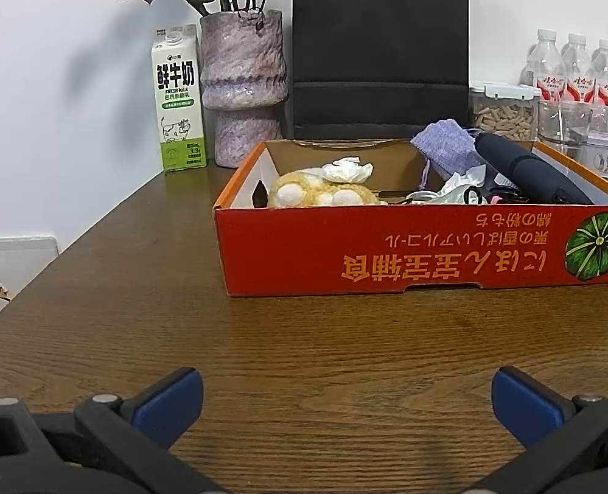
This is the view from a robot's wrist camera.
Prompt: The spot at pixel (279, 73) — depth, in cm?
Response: Roughly 64.4 centimeters.

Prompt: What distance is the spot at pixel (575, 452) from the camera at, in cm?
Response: Roughly 6.5 centimeters.

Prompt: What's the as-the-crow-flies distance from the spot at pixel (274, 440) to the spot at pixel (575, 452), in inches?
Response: Roughly 6.8 inches.

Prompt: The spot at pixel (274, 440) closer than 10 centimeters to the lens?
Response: No.

